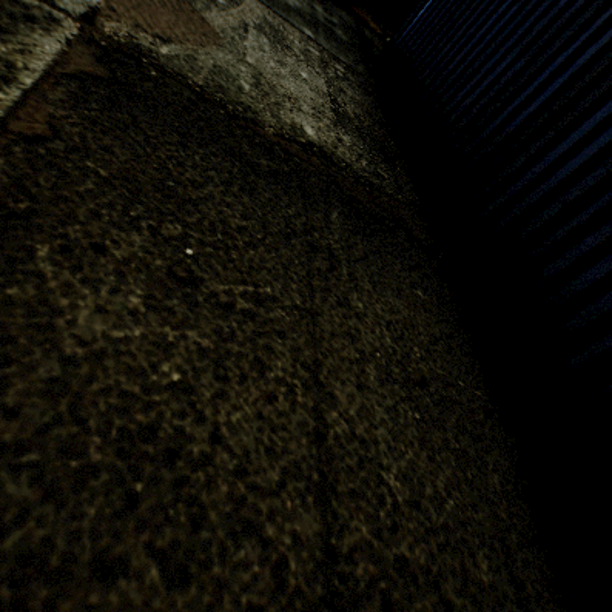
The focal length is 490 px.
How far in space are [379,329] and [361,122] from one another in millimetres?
4068

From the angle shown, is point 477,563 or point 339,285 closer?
point 477,563

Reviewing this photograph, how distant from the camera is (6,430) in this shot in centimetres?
179

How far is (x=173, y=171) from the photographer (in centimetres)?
340

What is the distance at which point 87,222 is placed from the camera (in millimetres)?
2626

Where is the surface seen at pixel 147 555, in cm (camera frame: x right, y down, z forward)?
(-60, 93, 185)

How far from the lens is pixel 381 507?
2.73 meters

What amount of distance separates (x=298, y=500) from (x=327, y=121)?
4.84 metres

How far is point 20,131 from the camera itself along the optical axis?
8.93ft

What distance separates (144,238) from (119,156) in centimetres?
72

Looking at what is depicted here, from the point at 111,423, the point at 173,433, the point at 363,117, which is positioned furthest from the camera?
the point at 363,117

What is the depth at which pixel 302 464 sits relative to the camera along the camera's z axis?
8.43 feet

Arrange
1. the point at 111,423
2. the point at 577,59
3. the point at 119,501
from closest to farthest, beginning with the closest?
the point at 119,501
the point at 111,423
the point at 577,59

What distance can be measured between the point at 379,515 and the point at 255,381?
960 millimetres

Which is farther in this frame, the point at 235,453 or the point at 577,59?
the point at 577,59

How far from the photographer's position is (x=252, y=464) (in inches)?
93.5

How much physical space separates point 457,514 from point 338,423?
93cm

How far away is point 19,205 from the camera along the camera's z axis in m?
2.41

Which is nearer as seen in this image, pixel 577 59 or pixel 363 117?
pixel 577 59

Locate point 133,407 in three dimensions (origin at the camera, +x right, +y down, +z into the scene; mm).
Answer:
(-767, 447, 2161)

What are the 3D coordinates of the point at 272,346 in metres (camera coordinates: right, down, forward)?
(-0.21, 0.23, 2.96)

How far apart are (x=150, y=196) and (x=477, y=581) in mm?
2947

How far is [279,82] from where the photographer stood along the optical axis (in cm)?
584
